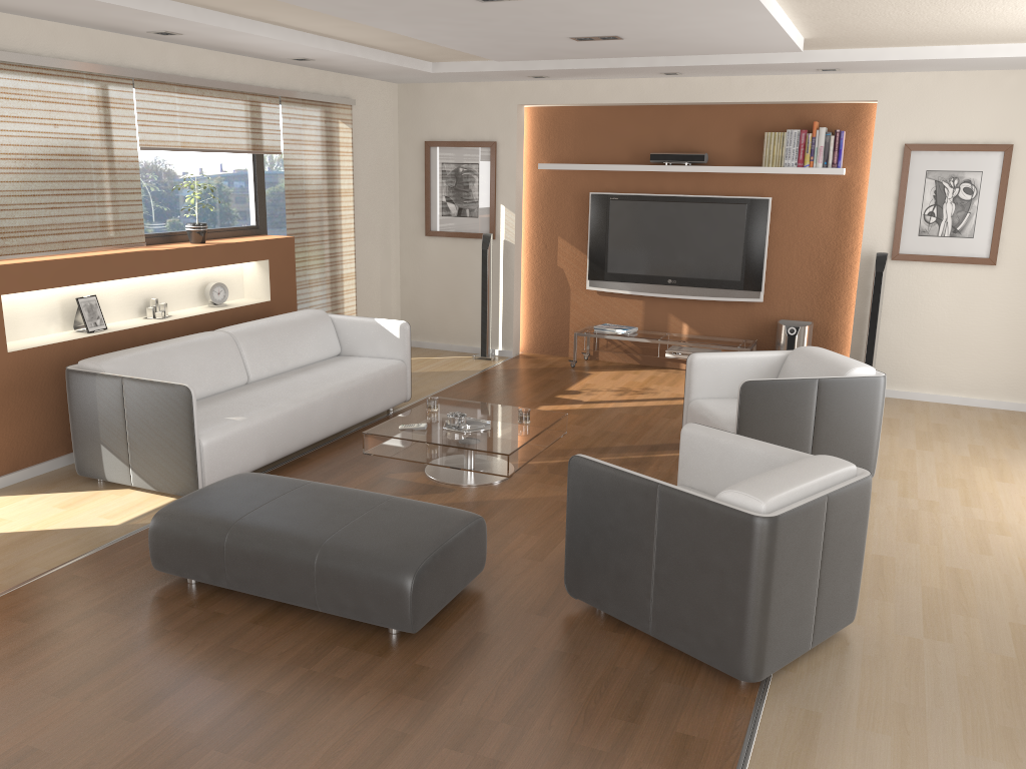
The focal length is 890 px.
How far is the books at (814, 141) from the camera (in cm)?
719.9
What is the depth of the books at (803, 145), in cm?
723.8
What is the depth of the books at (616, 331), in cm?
802.9
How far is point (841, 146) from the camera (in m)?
7.112
